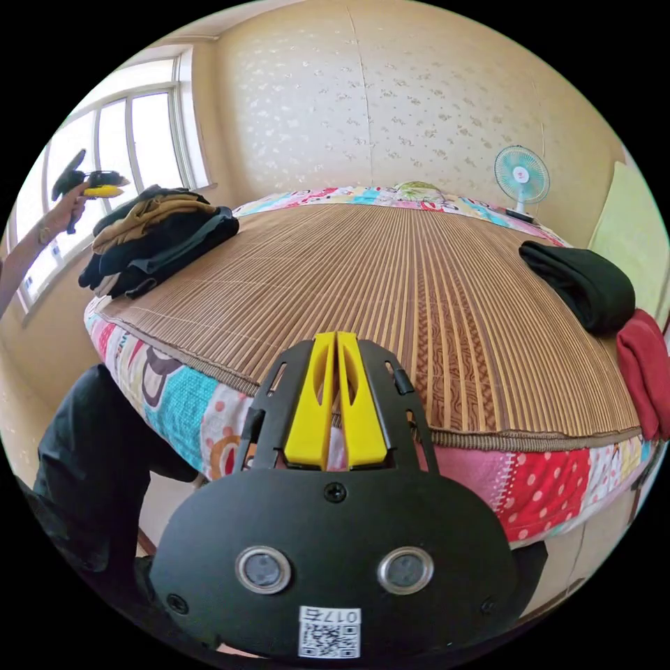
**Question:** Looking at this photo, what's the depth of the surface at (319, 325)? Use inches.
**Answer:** 8.6

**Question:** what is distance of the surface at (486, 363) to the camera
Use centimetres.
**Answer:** 15.6

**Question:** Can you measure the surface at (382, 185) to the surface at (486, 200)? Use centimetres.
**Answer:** 85.4

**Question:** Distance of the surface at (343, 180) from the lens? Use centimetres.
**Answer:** 128.6

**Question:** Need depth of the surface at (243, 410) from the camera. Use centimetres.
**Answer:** 15.7

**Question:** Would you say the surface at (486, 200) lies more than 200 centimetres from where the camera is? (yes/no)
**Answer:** no

